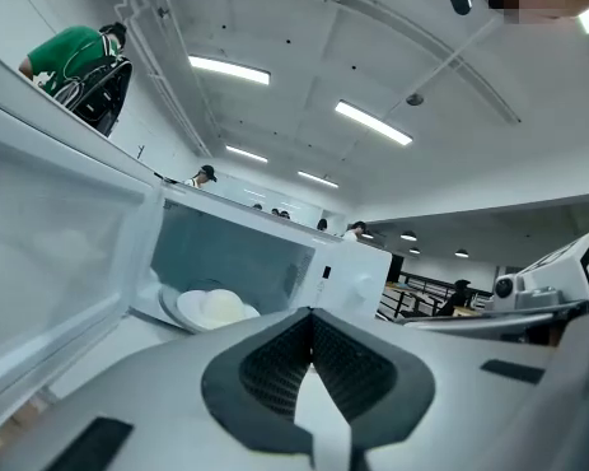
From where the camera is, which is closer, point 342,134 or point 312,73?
point 312,73

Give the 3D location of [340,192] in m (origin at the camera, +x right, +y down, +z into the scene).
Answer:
(1.329, -1.231, 5.371)

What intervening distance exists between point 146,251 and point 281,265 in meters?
0.363

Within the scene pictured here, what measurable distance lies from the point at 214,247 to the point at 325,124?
3.865 m

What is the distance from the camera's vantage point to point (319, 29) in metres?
1.612

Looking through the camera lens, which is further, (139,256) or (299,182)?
(299,182)

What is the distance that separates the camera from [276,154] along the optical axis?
541.9 centimetres

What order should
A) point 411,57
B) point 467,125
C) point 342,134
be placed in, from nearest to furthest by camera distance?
point 411,57
point 467,125
point 342,134

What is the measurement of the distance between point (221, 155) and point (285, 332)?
622.5cm

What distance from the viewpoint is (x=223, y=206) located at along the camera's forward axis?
1.020ft

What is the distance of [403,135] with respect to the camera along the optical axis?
83.75 inches

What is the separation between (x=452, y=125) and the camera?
2.024 meters

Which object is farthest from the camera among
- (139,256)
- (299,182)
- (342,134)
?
(299,182)

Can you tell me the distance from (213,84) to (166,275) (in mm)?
4390

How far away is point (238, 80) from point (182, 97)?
1262 millimetres

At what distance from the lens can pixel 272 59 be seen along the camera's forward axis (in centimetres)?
229.7

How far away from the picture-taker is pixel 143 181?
0.211m

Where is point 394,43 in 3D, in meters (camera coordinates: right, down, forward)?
(1.167, -2.266, 1.427)

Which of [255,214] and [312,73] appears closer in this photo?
[255,214]

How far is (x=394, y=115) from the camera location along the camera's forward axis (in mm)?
2416

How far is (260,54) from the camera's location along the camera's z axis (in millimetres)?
2233

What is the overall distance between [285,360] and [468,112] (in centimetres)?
330.9

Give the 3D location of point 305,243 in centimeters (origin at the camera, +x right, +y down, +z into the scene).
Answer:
(2.0, 1.5, 33.9)
